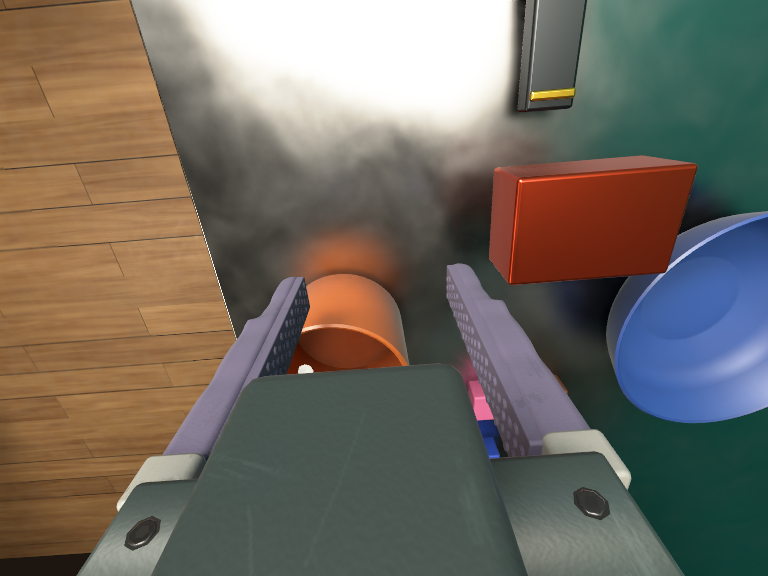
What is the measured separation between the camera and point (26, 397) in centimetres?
151.8

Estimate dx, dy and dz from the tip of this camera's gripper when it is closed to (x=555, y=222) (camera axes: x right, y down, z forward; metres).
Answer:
(0.078, -0.028, -0.014)

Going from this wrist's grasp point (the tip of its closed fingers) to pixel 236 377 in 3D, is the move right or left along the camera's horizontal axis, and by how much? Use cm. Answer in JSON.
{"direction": "left", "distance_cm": 3.9}

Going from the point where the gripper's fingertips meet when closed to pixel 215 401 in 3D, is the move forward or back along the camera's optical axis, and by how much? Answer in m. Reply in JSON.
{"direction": "back", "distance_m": 0.076}

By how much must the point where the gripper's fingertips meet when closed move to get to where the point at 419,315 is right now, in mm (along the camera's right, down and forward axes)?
(31, 22, 106)

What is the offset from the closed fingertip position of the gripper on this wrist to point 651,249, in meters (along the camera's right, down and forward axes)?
(0.125, -0.017, -0.008)

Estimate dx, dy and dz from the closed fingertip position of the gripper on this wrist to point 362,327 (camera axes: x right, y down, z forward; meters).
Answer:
(-0.008, 0.022, 0.023)

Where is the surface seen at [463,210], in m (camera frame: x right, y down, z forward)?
(0.054, -0.052, 0.239)

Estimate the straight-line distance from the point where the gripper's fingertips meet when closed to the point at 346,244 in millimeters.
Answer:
88

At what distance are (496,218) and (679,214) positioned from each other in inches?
2.99

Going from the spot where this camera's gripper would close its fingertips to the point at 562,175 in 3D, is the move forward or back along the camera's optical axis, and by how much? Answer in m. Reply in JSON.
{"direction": "back", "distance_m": 0.022}

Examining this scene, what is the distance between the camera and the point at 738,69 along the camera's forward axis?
20.6cm

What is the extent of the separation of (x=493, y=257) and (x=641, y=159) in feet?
0.26

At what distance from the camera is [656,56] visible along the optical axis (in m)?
0.20

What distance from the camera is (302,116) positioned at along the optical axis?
212mm

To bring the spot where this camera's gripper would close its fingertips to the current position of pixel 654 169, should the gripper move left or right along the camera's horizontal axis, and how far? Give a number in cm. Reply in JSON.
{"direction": "right", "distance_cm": 11.5}

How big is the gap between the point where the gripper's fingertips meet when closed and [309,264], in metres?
0.10

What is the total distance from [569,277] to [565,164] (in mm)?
54

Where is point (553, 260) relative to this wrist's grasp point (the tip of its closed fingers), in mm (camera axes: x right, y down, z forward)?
(81, -12, -6)

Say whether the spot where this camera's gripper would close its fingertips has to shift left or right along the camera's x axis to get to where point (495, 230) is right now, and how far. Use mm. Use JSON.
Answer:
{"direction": "right", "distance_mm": 61}
